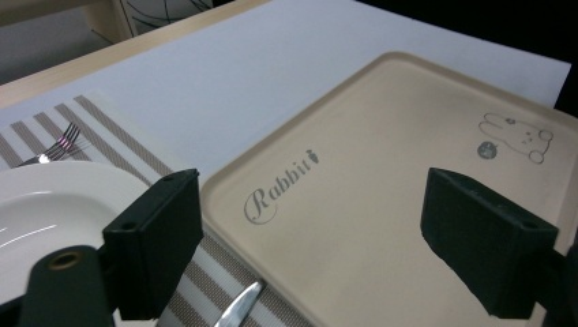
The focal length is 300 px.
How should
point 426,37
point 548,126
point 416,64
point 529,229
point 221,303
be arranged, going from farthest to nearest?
point 426,37
point 416,64
point 548,126
point 221,303
point 529,229

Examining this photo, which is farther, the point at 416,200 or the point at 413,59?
the point at 413,59

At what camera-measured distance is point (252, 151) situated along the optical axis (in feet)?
0.997

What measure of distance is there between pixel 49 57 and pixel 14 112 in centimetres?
118.7

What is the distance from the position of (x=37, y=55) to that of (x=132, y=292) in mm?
1618

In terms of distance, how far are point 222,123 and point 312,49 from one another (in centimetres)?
21.9

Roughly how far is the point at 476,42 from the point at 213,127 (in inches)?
18.98

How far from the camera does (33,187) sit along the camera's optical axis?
0.238 m

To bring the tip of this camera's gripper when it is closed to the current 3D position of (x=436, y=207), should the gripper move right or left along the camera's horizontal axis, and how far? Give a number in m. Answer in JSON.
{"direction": "right", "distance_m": 0.036}

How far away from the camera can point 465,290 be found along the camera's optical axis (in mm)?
223

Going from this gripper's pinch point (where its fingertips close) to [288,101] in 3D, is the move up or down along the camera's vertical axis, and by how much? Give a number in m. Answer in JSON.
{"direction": "up", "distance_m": 0.088}

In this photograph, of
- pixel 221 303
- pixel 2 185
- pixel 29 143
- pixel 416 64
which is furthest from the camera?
pixel 416 64

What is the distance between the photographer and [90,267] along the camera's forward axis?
58 mm

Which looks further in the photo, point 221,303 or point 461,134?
point 461,134

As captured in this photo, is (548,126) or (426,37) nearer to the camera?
(548,126)

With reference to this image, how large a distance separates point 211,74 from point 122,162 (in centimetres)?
18.2

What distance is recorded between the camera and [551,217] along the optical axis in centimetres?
27.0

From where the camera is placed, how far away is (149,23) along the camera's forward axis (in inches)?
59.15

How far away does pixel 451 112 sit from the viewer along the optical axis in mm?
371

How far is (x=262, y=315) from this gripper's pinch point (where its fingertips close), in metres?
0.140

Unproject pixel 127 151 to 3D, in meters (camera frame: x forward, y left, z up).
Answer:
(0.310, 0.170, 0.013)

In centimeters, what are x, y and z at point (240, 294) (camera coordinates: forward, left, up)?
(21.4, 3.5, -9.5)

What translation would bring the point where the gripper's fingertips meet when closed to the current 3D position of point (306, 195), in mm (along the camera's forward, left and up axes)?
(162, -6, -22)

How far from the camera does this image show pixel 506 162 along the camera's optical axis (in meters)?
0.316

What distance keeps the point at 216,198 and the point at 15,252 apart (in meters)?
0.153

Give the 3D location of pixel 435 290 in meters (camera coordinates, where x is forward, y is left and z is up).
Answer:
(0.222, -0.111, -0.096)

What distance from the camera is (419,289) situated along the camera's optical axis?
0.729 feet
